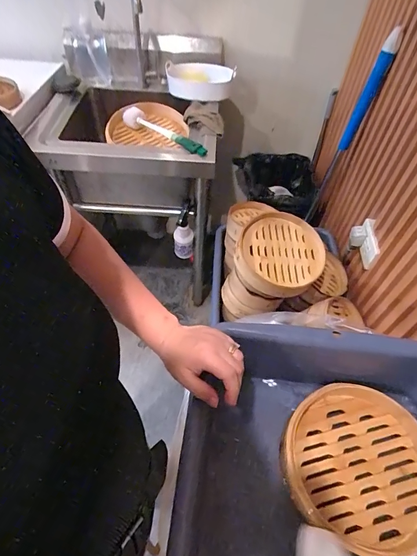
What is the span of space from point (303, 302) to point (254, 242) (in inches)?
8.07

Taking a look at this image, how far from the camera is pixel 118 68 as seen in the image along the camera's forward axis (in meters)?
0.99

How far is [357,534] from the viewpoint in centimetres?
42.0

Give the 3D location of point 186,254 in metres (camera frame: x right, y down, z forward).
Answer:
(-0.079, -0.083, 1.165)

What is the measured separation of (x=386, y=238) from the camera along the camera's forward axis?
2.570 ft

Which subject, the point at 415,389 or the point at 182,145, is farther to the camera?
the point at 182,145

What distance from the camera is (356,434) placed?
0.49 m

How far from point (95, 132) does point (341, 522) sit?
1126 millimetres

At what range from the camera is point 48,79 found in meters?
1.06

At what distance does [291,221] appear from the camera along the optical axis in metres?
0.81

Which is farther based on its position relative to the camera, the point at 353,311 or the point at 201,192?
the point at 201,192

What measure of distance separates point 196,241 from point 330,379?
73.7cm

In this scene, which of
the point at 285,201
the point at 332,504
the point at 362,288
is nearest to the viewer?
the point at 332,504

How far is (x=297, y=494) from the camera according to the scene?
1.366 ft

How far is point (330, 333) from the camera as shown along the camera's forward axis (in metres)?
0.45

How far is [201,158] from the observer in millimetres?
839

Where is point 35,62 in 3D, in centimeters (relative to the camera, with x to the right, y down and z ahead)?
(-55.4, -68.7, 105.5)

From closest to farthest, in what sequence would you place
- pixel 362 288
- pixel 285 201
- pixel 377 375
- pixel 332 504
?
pixel 332 504 < pixel 377 375 < pixel 362 288 < pixel 285 201

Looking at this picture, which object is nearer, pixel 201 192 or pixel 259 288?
pixel 259 288

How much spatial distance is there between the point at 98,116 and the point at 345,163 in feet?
2.54

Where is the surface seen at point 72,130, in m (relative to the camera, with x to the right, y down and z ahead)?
(-0.430, -0.469, 1.048)

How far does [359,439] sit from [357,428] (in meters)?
0.01

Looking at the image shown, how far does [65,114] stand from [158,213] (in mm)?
400
